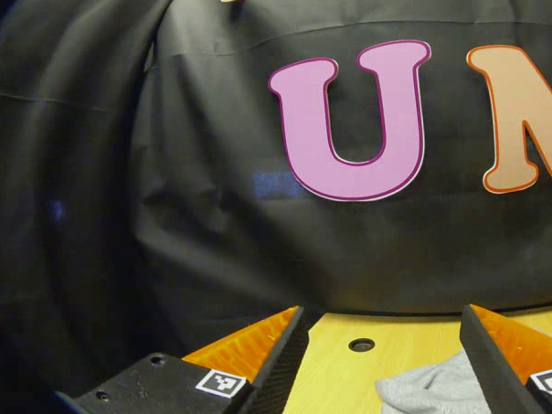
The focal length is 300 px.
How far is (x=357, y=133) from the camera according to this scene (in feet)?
1.618

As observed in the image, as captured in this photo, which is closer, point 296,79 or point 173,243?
point 296,79

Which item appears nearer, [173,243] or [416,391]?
[416,391]

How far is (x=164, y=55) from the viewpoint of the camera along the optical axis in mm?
668

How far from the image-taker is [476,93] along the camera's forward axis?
376 mm

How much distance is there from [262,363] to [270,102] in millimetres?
565

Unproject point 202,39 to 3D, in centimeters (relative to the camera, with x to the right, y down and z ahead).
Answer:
(-23.9, -47.2, 64.6)

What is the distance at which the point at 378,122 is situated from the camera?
472mm

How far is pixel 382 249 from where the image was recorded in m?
0.501

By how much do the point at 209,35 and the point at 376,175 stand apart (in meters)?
0.600

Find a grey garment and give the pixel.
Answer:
(429, 413)

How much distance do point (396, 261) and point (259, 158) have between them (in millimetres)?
352

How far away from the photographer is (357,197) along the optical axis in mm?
506

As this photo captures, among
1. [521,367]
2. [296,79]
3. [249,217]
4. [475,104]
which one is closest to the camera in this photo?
[521,367]

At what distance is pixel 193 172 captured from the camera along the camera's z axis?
2.164ft

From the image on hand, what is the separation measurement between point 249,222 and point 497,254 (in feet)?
1.641

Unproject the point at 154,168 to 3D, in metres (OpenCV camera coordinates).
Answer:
(-0.309, -0.096, 0.683)

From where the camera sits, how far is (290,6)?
1.789 feet
